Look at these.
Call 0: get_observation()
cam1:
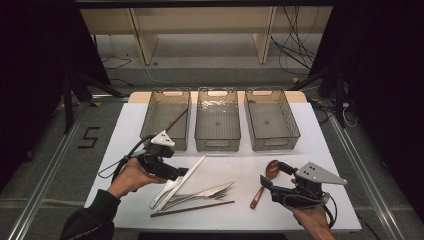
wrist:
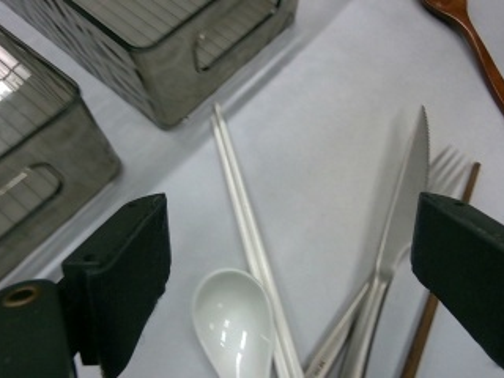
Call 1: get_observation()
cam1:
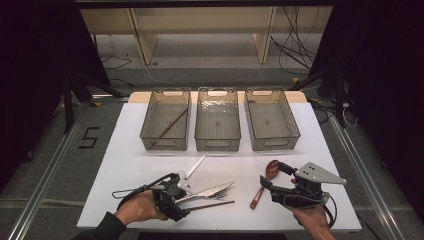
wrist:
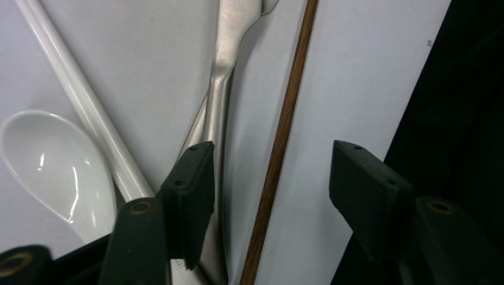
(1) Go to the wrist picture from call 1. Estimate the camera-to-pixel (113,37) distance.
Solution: 13.8 cm
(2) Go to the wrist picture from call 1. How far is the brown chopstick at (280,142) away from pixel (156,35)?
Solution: 8.8 cm
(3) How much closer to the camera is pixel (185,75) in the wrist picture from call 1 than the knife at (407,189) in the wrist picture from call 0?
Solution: 7.5 cm
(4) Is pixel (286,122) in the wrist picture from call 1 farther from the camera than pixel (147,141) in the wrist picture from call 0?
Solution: no
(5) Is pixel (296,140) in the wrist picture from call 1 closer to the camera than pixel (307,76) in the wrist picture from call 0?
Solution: yes
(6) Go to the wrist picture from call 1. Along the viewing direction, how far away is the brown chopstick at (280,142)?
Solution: 13.7 cm
